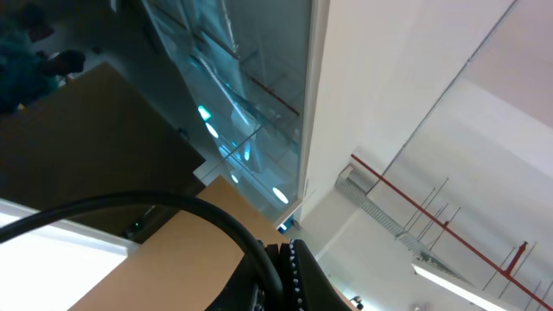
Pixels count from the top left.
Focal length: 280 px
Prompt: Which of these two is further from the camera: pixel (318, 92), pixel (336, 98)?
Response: Pixel (336, 98).

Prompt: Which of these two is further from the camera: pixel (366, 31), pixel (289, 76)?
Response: Pixel (289, 76).

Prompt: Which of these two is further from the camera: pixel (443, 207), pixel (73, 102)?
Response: Pixel (443, 207).

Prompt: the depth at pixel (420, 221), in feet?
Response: 10 feet.

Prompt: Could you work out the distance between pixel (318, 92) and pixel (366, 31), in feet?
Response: 1 foot.

